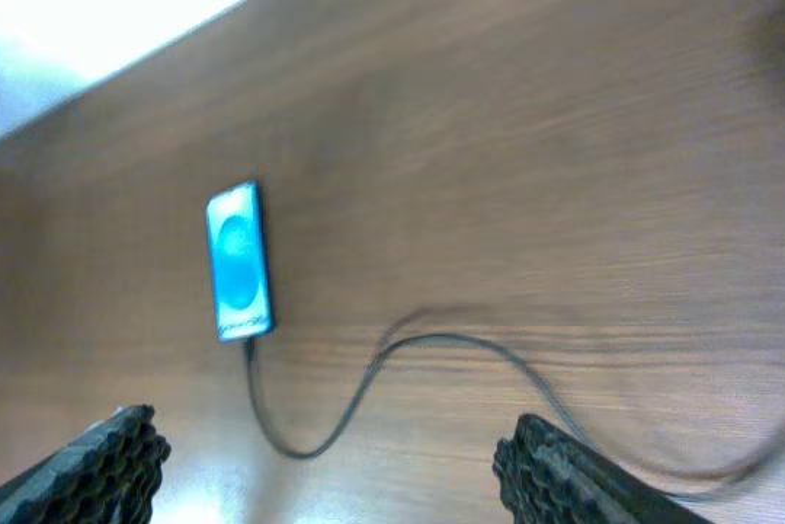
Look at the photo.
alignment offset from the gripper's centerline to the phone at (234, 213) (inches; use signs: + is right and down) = -4.4, 3.7
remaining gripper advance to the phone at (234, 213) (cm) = 41.3
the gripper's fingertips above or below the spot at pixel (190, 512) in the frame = above
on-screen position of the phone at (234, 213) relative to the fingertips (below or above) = above
